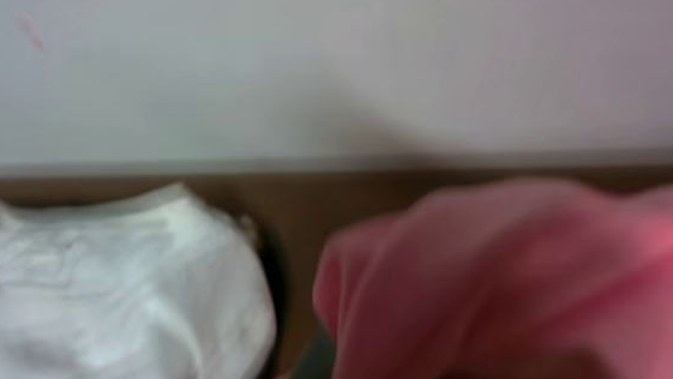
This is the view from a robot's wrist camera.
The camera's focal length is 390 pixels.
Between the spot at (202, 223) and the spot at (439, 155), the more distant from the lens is the spot at (439, 155).
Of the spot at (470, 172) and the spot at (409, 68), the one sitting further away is the spot at (470, 172).
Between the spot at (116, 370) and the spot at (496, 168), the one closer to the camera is the spot at (116, 370).
